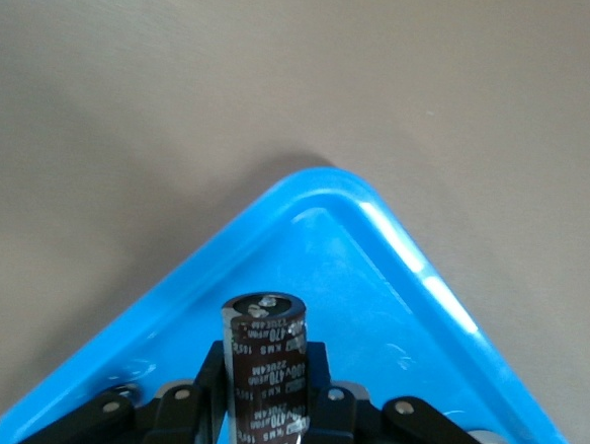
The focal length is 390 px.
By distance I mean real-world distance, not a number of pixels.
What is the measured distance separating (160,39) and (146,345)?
0.174 m

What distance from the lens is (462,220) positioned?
242 mm

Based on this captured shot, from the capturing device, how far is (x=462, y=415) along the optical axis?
0.878 feet

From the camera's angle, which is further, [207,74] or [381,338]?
[381,338]

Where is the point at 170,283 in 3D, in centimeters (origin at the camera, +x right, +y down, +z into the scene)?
(-6.4, 3.1, 19.9)

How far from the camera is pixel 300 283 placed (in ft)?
0.778

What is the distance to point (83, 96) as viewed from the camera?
20.9 centimetres

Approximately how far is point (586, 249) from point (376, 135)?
16.0 cm

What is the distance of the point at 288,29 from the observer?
0.213 m

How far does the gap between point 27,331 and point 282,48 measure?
22.1cm

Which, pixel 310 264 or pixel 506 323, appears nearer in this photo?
pixel 310 264

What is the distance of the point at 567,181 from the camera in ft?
0.801

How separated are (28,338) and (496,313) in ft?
0.960

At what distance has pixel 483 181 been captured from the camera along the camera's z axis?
0.783ft

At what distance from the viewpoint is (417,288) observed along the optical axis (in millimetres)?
216

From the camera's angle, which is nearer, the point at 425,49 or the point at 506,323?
the point at 425,49

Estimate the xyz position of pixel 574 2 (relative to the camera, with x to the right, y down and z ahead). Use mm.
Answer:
(159, -125, 225)

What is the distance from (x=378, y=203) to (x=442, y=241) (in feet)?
0.221

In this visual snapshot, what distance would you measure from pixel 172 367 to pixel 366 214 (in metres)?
0.150

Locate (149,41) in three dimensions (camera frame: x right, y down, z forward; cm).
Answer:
(-7.7, -9.6, 20.7)

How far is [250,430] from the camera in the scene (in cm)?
12.7
